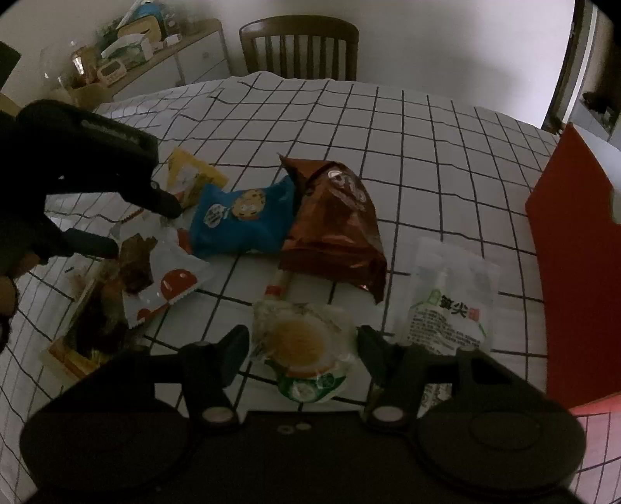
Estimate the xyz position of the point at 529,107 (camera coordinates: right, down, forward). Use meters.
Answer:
(0.854, -0.595, 0.720)

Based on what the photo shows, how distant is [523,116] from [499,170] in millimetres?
931

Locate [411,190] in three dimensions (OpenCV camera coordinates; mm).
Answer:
(97, -67, 243)

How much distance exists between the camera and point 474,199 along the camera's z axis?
0.766 feet

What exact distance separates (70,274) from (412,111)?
0.445m

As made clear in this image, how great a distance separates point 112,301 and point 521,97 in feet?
4.147

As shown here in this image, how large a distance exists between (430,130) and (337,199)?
0.219 m

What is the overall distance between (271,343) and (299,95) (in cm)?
35.9

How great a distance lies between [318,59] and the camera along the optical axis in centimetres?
80.8

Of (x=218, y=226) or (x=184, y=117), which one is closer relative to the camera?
(x=218, y=226)

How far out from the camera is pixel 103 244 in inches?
7.16

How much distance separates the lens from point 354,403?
0.154 m

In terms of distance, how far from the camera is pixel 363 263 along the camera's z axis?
17.0 centimetres

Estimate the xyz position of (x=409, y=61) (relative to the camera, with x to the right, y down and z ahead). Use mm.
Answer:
(363, -704, 767)

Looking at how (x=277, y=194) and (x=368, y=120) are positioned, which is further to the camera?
(x=368, y=120)

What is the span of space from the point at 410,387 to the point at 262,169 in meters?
0.249

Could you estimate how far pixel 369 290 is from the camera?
7.44 inches

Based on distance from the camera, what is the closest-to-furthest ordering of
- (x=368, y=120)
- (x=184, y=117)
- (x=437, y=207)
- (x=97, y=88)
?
1. (x=437, y=207)
2. (x=368, y=120)
3. (x=184, y=117)
4. (x=97, y=88)

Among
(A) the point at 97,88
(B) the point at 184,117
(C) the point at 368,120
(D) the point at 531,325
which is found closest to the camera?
(D) the point at 531,325

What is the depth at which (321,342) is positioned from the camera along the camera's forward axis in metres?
0.128

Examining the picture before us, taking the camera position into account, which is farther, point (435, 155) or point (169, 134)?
point (169, 134)

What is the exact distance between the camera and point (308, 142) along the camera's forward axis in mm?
291

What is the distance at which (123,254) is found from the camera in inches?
7.36
